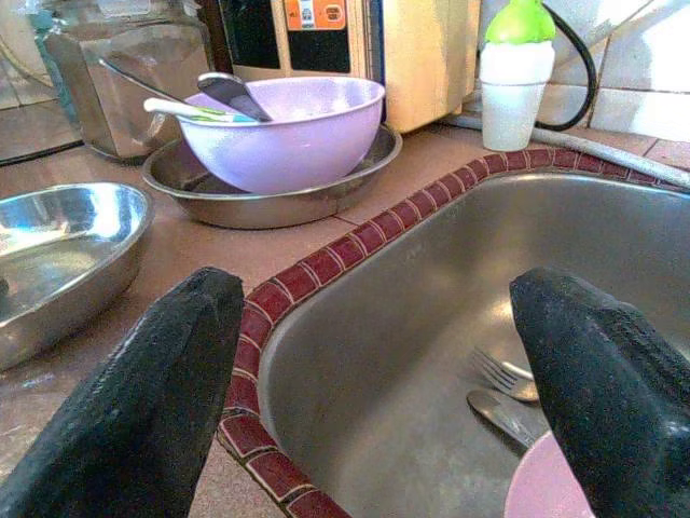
Would the point at (530, 28) be more than 0.15 metres from the camera in this shot? (Y/N) -> Y
Estimate the camera's range to the point at (105, 18). -> 0.336 metres.
Say which is more distant from the camera: the point at (3, 350) or the point at (210, 281). -> The point at (3, 350) sits farther back.
